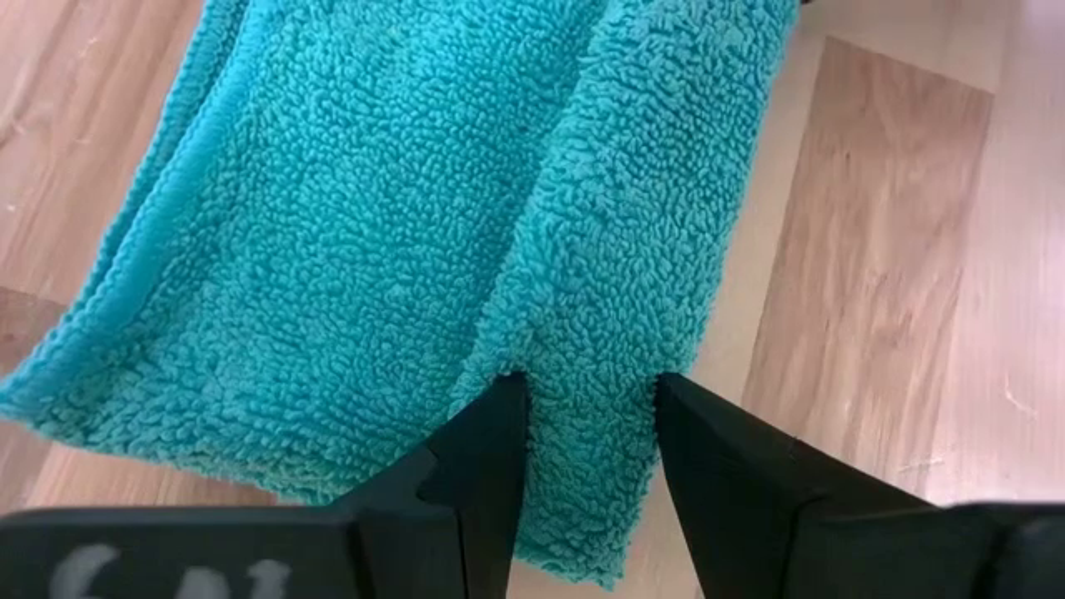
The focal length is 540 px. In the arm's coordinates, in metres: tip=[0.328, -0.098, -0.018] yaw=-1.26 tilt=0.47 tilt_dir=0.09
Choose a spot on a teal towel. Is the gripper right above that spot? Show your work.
Teal towel: at (586, 391)
Spot straight below the gripper: (587, 398)
Gap right in the image ≈ -0.001 m
Gap up in the image ≈ 0.003 m
Image right, in the arm's axes = (cos(yaw), sin(yaw)) = (cos(-1.26), sin(-1.26)) = (0.306, -0.952)
Image up, in the arm's axes = (-sin(yaw), cos(yaw)) = (0.952, 0.306)
Move = gap right * image right + gap up * image up = -0.001 * (0.306, -0.952) + 0.003 * (0.952, 0.306) = (0.003, 0.002) m
New position = tip + move = (0.328, -0.098) + (0.003, 0.002) = (0.331, -0.096) m
Distance to move = sqrt(0.003^2 + 0.002^2) = 0.004 m
Lined up (within 0.02 m)? 0.004 < 0.02, so yes
